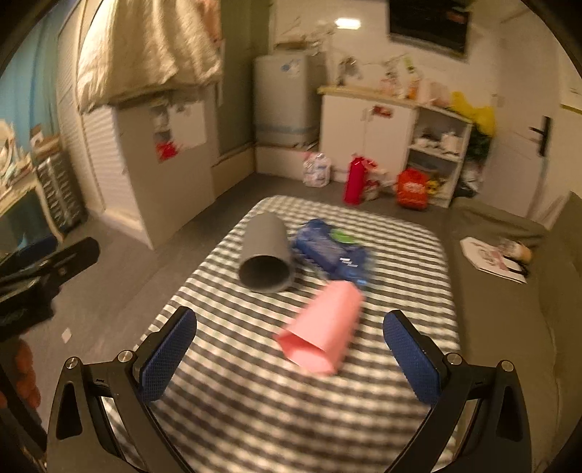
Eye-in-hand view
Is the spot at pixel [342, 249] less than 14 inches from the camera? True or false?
true

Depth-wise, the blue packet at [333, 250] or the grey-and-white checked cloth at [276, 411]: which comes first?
the grey-and-white checked cloth

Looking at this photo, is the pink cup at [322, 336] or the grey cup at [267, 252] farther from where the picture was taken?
the grey cup

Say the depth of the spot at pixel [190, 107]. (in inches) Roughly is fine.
approximately 41 inches

